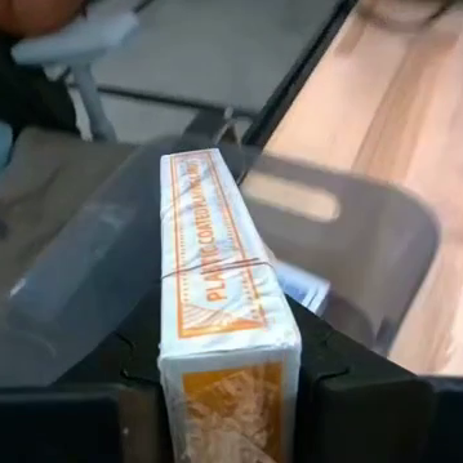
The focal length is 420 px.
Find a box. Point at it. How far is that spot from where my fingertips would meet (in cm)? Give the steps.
Where the fingertips would meet: at (218, 301), depth ≈ 10.9 cm
Box: at (230, 337), depth ≈ 6.1 cm
Forward = object depth - fingertip depth = 6.1 - 10.9 = -4.8 cm
Right of the fingertips ≈ -0.3 cm
Down from the fingertips ≈ -0.3 cm
Total distance = √(forward² + right² + down²) = √((-4.8)² + (-0.3)² + (-0.3)²) = 4.8 cm
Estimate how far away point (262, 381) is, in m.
0.060
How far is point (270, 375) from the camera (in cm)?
6.0
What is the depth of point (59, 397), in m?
0.034
